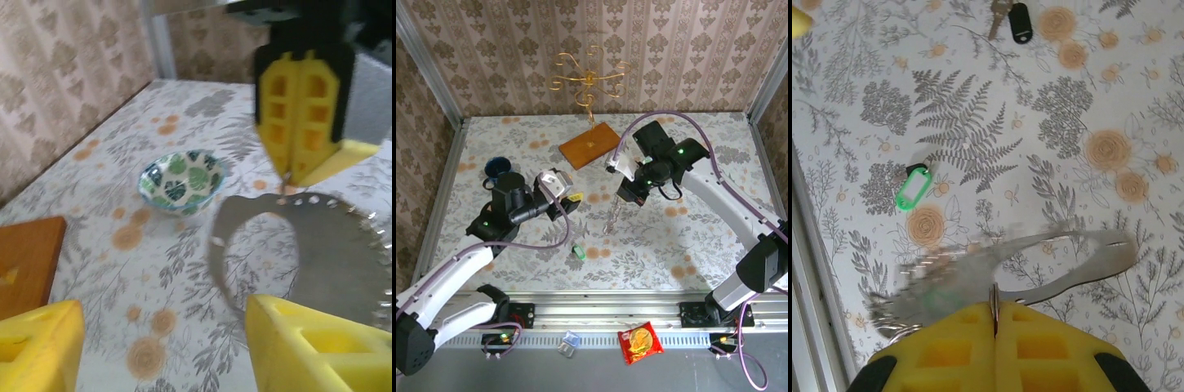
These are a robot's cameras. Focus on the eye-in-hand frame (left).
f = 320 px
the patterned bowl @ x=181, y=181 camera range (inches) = 20
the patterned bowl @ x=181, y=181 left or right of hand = right
